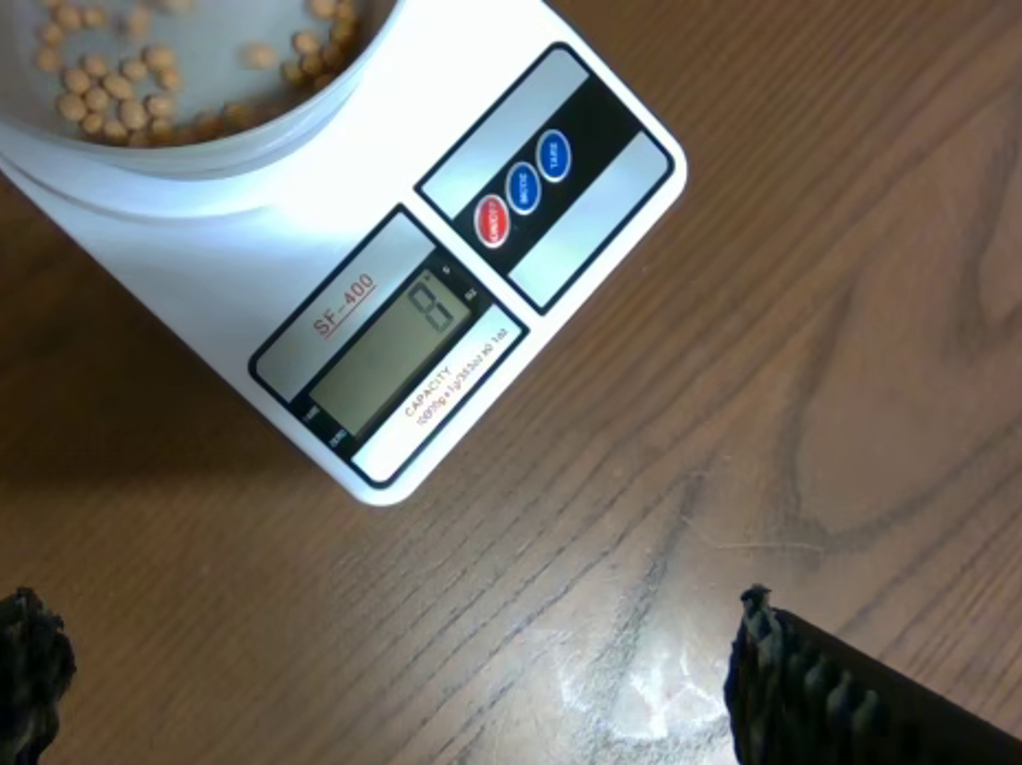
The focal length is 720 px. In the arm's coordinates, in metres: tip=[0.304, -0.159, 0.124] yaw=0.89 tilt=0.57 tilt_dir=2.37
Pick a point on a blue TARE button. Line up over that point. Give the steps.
Blue TARE button: pixel (553, 152)
Going straight down, the gripper lands at: (379, 550)
Offset right in the image ~ 0.052 m
Offset up in the image ~ 0.123 m
Image right, in the arm's axes = (cos(yaw), sin(yaw)) = (cos(0.89), sin(0.89)) = (0.629, 0.777)
Image up, in the arm's axes = (-sin(yaw), cos(yaw)) = (-0.777, 0.629)
Move = offset right * image right + offset up * image up = 0.052 * (0.629, 0.777) + 0.123 * (-0.777, 0.629) = (-0.063, 0.118) m
Target = tip + move = (0.304, -0.159) + (-0.063, 0.118) = (0.241, -0.041) m
Length of the move = sqrt((-0.063)**2 + 0.118**2) = 0.134 m
Lined up already (within 0.02 m)? 0.134 >= 0.02, so no
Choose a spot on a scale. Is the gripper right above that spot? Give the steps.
Scale: pixel (367, 272)
Going straight down, the gripper lands at: (379, 550)
Offset right in the image ~ -0.005 m
Offset up in the image ~ 0.082 m
Image right, in the arm's axes = (cos(yaw), sin(yaw)) = (cos(0.89), sin(0.89)) = (0.629, 0.777)
Image up, in the arm's axes = (-sin(yaw), cos(yaw)) = (-0.777, 0.629)
Move = offset right * image right + offset up * image up = -0.005 * (0.629, 0.777) + 0.082 * (-0.777, 0.629) = (-0.067, 0.048) m
Target = tip + move = (0.304, -0.159) + (-0.067, 0.048) = (0.237, -0.111) m
Length of the move = sqrt((-0.067)**2 + 0.048**2) = 0.082 m
Lined up (within 0.02 m)? 0.082 >= 0.02, so no
